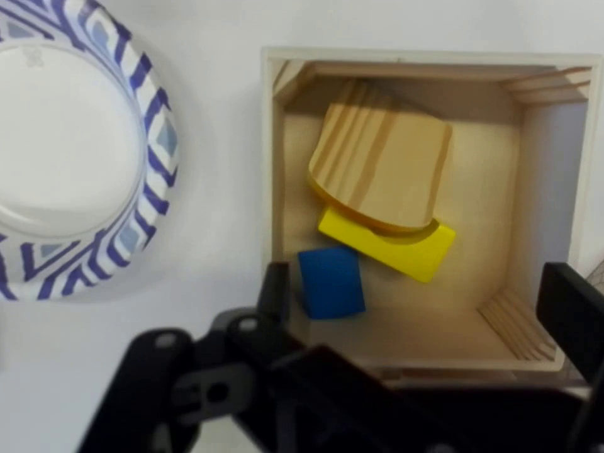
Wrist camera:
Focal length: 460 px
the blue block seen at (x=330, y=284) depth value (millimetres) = 232
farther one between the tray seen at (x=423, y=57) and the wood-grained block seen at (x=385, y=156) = wood-grained block
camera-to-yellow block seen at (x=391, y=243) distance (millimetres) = 215
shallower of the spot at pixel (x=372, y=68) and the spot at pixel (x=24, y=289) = spot at pixel (x=372, y=68)
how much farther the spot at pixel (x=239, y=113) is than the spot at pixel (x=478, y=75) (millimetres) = 36
